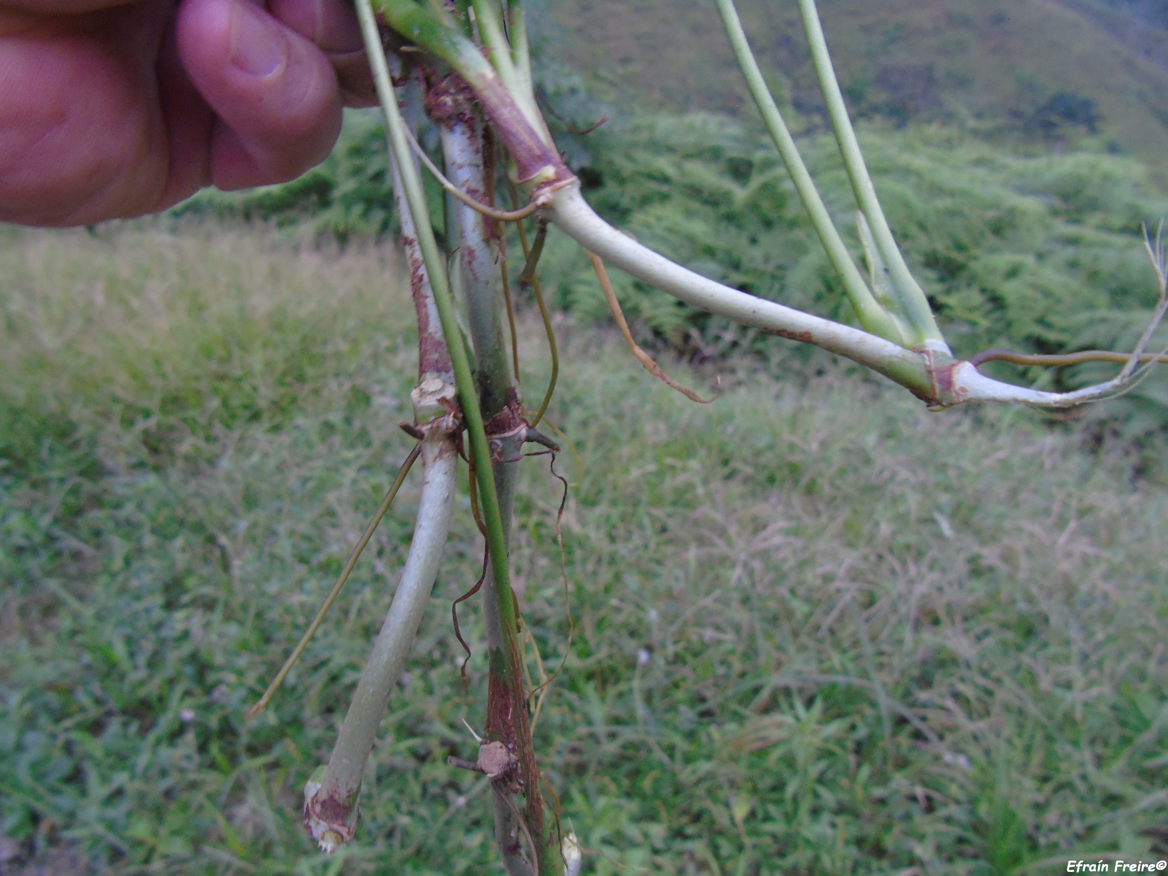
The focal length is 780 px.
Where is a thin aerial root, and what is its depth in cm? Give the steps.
Position in the image: (335, 586)
Edges: (251, 717), (419, 444)
Size in pixels = sqrt((419 - 251)^2 + (717 - 444)^2) = 321 px
True size ≈ 4.6 cm
Depth = focal length * true size / size in pixels = 780 * 4.6 / 321 = 11.2 cm
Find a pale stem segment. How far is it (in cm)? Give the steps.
Position in the image: (416, 573)
Edges: (334, 848), (416, 89)
Size in pixels = sqrt((416 - 334)^2 + (848 - 89)^2) = 763 px
True size ≈ 11.0 cm
Depth = focal length * true size / size in pixels = 780 * 11.0 / 763 = 11.2 cm
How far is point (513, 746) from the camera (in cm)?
12.1
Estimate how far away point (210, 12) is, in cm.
15.8
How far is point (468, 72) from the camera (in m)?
0.113
